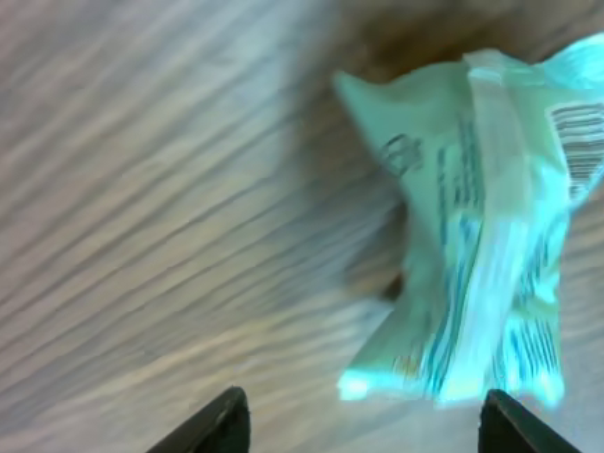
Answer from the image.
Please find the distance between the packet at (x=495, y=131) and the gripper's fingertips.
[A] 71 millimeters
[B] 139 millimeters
[A]
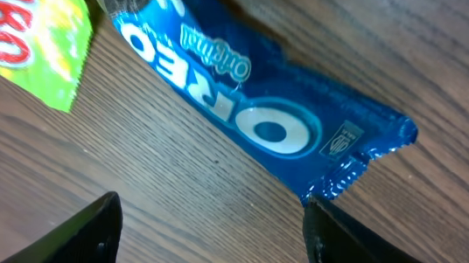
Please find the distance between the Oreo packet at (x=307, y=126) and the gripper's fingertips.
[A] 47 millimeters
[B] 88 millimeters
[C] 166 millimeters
[A]
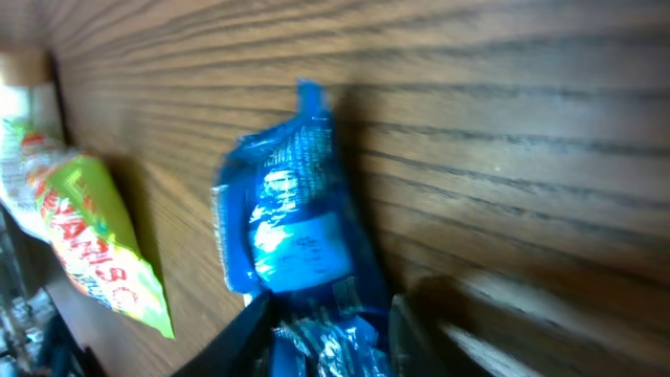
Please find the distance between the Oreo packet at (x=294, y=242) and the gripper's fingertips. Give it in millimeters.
24 millimeters
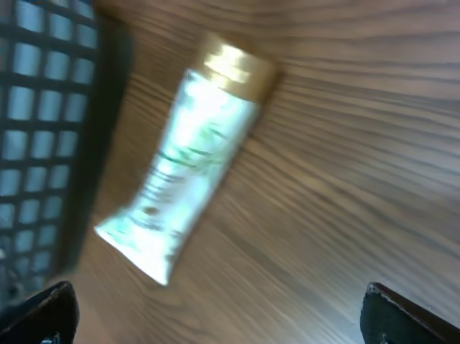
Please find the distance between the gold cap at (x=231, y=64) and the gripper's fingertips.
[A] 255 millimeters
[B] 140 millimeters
[B]
